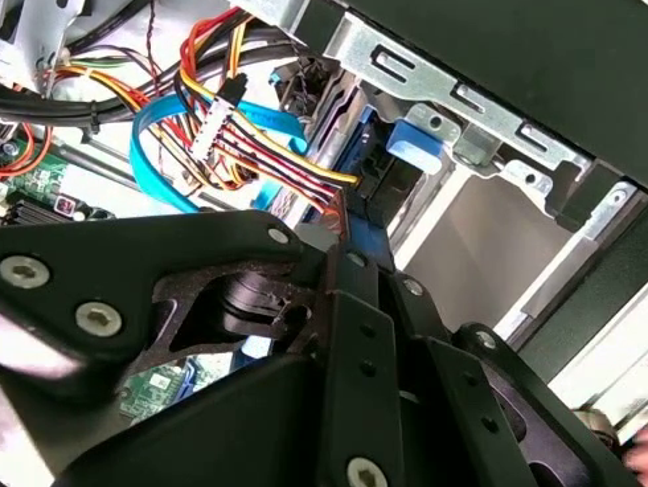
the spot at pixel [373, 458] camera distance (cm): 6.7
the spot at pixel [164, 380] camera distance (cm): 38.7
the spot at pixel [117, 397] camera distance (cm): 7.3
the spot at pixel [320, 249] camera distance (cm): 12.8
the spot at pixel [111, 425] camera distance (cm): 7.0
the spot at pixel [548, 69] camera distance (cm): 13.7
